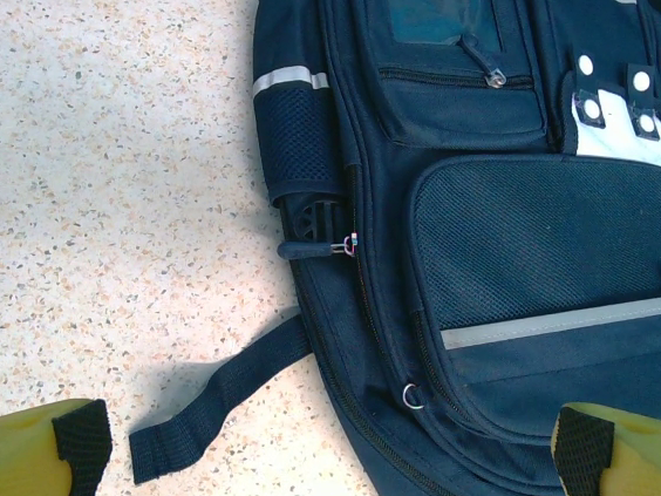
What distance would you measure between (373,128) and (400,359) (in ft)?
0.43

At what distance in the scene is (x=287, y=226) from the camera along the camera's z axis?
27.2cm

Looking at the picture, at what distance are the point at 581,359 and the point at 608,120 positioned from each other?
6.84 inches

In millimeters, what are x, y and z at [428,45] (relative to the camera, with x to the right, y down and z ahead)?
(62, -128, 290)

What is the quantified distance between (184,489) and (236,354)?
74mm

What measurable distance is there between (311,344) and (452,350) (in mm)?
81

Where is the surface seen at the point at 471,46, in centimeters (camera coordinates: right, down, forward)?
(9.1, -13.0, 29.8)

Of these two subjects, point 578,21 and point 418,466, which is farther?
point 578,21

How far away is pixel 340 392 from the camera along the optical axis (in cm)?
23.9

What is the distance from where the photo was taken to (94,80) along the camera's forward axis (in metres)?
0.28

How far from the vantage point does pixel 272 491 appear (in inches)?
9.72

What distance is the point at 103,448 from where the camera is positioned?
0.298 feet

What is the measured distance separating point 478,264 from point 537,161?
0.288 feet

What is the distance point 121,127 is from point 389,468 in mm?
253

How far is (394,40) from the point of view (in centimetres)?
28.4

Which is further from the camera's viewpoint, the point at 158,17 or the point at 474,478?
the point at 158,17

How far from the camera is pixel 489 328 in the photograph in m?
0.23

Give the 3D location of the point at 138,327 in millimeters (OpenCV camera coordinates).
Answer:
(-106, 44, 249)

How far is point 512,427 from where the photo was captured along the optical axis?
0.22 m

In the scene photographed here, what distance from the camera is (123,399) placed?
237 millimetres
